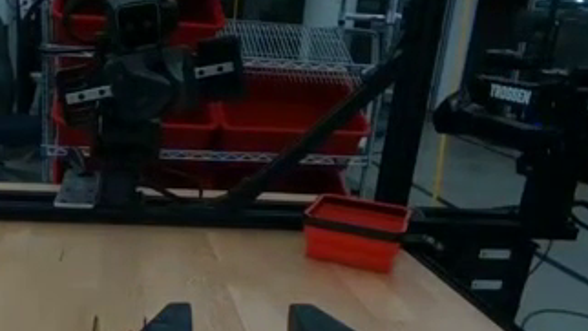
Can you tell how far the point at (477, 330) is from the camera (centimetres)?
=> Approximately 57.2 centimetres.
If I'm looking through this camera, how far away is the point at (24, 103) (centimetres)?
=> 325.8 centimetres.
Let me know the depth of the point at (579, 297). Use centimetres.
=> Roughly 293.4 centimetres.
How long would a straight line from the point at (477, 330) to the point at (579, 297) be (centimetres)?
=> I'd say 266.0 centimetres.
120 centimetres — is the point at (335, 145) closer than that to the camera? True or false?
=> false
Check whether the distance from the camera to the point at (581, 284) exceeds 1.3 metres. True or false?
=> true
